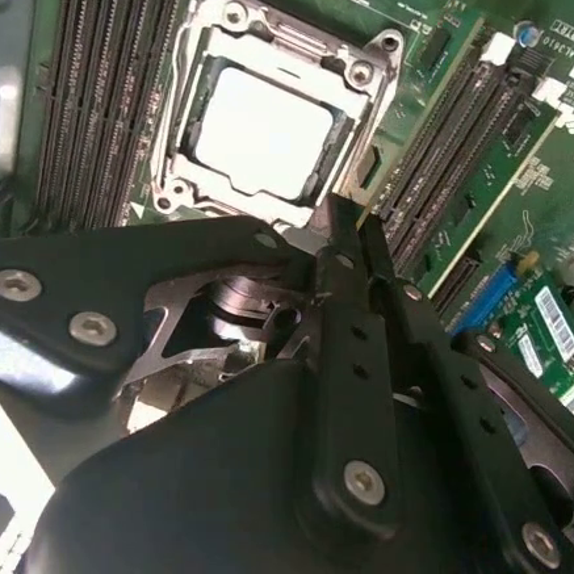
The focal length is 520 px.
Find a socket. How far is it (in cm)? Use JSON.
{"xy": [264, 128], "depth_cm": 19.0}
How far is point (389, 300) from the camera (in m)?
0.13
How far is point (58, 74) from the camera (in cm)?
19.3
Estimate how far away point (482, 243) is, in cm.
21.4
